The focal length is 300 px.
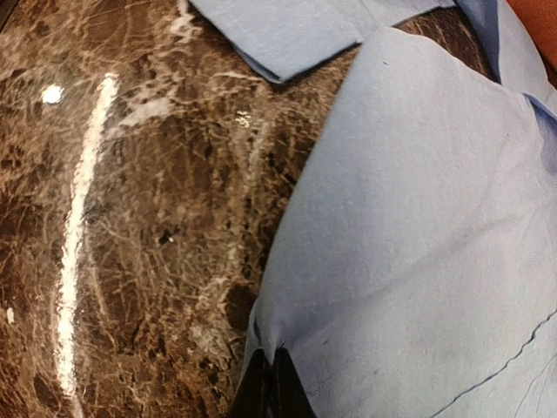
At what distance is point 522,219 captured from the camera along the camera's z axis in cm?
15.6

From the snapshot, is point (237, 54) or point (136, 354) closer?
point (136, 354)

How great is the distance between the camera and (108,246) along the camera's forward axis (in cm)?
8.7

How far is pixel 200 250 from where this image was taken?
0.10 meters

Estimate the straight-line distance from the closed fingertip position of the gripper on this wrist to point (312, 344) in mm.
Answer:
17

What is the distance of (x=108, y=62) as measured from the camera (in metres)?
0.09

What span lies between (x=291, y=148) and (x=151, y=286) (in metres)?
0.07

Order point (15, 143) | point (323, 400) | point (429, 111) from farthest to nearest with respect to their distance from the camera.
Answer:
point (429, 111) → point (323, 400) → point (15, 143)

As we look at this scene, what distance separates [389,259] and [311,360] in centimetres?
5.1

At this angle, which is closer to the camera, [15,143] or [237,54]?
[15,143]

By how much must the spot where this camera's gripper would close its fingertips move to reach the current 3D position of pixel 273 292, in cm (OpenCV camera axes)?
(0.1, -2.4, 0.6)

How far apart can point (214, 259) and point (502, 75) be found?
0.24 metres

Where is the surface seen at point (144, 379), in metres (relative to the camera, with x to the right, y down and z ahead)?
(-0.044, 0.059, 0.085)

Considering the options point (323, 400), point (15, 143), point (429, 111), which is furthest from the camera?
point (429, 111)

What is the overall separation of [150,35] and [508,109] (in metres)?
0.23

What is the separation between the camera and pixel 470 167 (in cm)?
13.6

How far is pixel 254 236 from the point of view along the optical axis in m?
0.10

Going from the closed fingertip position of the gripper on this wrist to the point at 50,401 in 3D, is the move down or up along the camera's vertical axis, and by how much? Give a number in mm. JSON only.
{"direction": "down", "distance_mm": 18}

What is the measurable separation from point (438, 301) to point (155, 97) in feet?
0.49

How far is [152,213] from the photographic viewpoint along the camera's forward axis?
0.304 feet

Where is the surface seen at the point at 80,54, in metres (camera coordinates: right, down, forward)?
(-0.072, -0.059, 0.087)

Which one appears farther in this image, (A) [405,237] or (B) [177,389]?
(A) [405,237]

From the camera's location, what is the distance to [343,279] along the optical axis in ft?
0.35

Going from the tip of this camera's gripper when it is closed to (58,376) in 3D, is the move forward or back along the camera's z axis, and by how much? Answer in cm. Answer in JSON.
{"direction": "back", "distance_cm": 1.9}

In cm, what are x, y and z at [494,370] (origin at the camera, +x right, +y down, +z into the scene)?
(14.9, 10.7, 13.9)

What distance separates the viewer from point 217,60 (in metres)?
0.10

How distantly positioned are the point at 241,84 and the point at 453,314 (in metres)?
0.15
